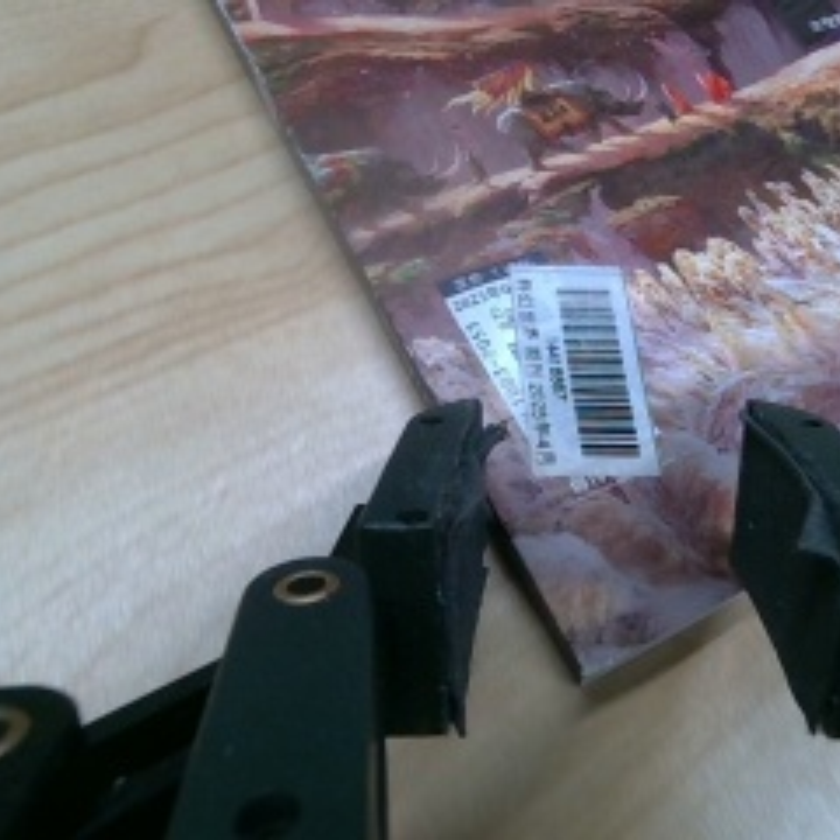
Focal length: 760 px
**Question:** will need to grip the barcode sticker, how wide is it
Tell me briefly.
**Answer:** Looks like 0.6 inches.

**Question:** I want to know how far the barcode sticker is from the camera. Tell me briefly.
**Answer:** 4.1 inches, roughly.

